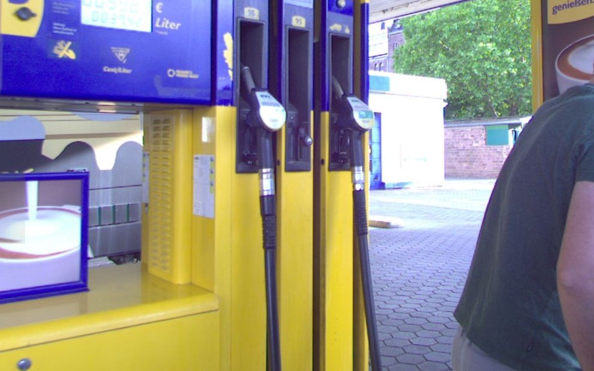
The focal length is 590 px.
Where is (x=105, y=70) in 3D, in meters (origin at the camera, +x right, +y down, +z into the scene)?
(-0.46, -0.27, 1.45)

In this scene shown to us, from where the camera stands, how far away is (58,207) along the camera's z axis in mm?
5134

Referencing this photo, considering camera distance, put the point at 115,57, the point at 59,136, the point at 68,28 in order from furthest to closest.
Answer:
the point at 59,136, the point at 115,57, the point at 68,28

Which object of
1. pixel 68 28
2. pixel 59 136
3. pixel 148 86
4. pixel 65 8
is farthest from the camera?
pixel 59 136

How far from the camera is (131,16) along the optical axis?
1.29 m

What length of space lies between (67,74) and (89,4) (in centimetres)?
16

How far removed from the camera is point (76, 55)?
122cm

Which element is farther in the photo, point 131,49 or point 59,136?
point 59,136

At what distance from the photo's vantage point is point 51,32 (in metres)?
1.39

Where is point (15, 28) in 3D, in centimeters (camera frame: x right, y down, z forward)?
(-63, -34, 134)

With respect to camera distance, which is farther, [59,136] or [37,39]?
[59,136]

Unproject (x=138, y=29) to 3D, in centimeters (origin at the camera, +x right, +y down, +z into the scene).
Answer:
(-34, -33, 129)

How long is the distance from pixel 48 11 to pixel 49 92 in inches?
7.2

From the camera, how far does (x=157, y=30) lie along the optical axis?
132 cm

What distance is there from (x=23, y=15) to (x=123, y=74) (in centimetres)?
23

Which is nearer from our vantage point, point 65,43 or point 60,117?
point 65,43

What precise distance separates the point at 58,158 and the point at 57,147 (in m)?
0.17

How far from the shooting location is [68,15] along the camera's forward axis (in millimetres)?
1392

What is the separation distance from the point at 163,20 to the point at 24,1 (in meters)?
0.34

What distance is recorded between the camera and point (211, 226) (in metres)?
11.1

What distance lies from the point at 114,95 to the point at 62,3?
30 cm

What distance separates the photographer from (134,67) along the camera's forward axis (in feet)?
4.20

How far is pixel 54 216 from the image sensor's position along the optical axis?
5128mm
